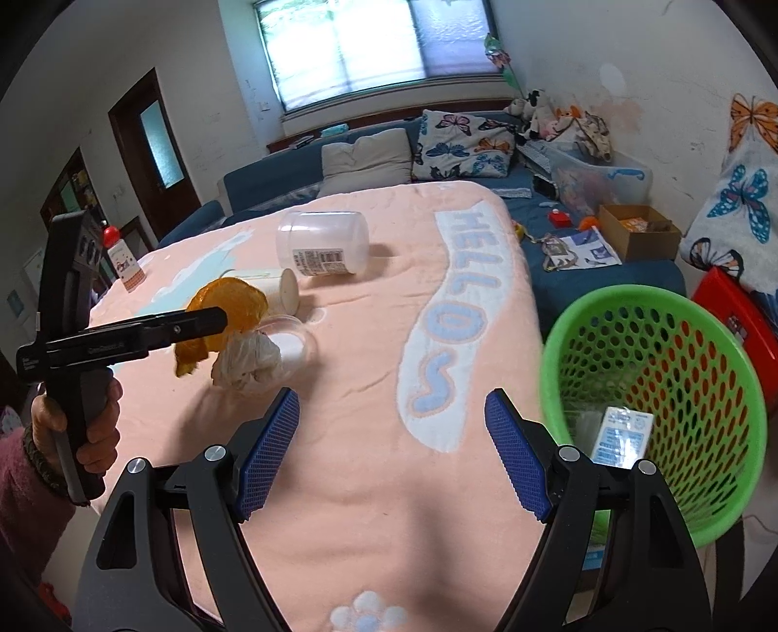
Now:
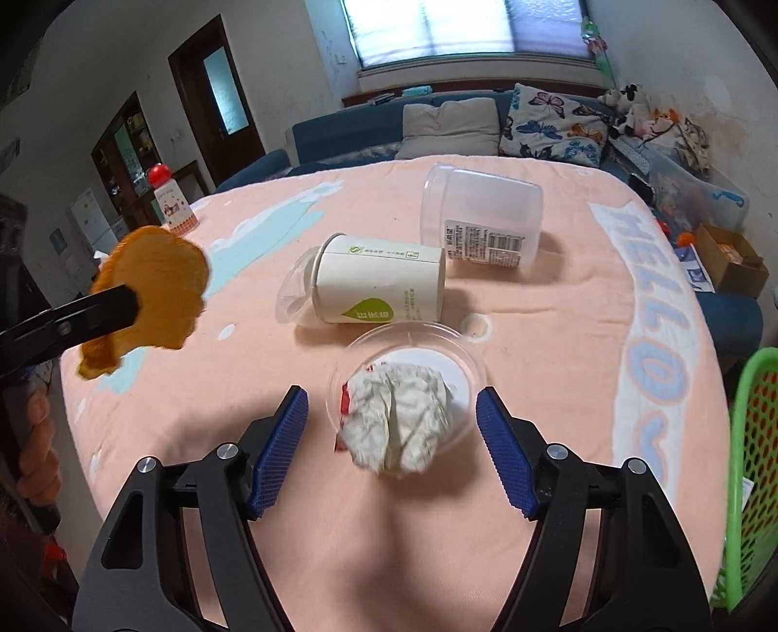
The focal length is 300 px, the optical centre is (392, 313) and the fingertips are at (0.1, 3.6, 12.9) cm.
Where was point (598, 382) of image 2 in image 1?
[391, 334]
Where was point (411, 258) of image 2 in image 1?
[265, 277]
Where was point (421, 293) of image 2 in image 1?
[272, 298]
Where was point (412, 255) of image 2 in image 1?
[265, 275]
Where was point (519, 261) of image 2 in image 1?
[346, 268]
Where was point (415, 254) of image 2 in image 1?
[267, 274]
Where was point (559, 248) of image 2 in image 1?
[390, 253]
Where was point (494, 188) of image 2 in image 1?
[322, 221]
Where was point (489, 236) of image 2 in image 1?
[320, 255]
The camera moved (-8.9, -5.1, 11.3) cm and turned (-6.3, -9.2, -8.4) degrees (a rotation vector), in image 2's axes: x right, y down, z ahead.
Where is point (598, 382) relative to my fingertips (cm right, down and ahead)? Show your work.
In image 1: (391, 334)
Lens distortion: too large to triangulate
Estimated depth ≈ 15.5 cm
Right of the camera ≈ 13.2 cm
Down from the camera ≈ 4.4 cm
From the fingertips = (right, down, depth) - fingertips = (13.2, 4.4, 15.5) - (0.1, 3.6, 12.9) = (13.1, 0.8, 2.6) cm
If I closed now, would that point be between the fingertips? no
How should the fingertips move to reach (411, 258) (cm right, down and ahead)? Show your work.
In image 1: (265, 277)
Lens distortion: too large to triangulate
Estimated depth ≈ 19.3 cm
Right of the camera = (x - centre x) * depth / focal length = (411 - 392) * 19.3 / 300 = 1.2 cm
Down from the camera = (y - centre y) * depth / focal length = (258 - 313) * 19.3 / 300 = -3.5 cm
From the fingertips = (right, down, depth) - fingertips = (1.2, -3.5, 19.3) - (0.1, 3.6, 12.9) = (1.1, -7.1, 6.4) cm
If I closed now, would that point be between the fingertips? no
